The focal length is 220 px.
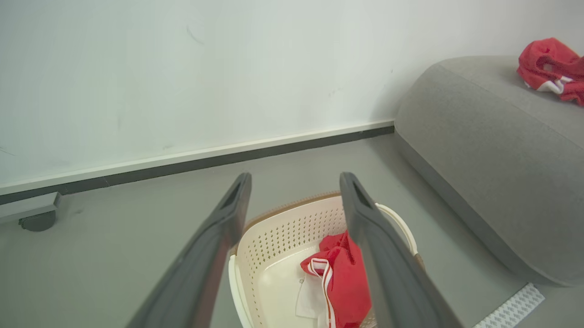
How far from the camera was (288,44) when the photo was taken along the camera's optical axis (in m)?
0.514

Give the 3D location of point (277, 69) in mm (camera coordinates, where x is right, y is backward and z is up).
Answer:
(-37, -545, 261)

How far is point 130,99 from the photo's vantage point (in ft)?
1.547

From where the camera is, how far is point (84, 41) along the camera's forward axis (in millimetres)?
380

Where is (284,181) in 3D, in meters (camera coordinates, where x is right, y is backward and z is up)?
(-0.023, -0.647, -0.019)

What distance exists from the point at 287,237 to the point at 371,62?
53.2 cm

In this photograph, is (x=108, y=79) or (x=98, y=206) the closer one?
(x=108, y=79)

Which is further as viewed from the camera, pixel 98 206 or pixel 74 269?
pixel 98 206

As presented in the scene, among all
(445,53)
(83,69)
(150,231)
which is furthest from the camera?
(445,53)

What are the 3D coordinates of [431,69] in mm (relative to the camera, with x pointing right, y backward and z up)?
(369, -573, 280)

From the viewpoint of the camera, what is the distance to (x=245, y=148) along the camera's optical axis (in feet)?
2.148

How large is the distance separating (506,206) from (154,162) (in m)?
0.819

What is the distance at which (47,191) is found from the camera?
1.685ft

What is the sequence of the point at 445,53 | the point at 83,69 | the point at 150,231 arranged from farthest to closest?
1. the point at 445,53
2. the point at 150,231
3. the point at 83,69

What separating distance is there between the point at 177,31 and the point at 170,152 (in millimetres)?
297

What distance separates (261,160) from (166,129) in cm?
27.6

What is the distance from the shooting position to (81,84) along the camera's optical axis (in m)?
0.420

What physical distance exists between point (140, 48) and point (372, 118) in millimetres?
679

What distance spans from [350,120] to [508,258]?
540mm

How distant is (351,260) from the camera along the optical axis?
397 mm

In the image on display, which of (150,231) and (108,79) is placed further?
(150,231)

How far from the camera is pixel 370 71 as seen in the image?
64.0 centimetres

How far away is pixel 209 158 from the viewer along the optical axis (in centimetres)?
64.3
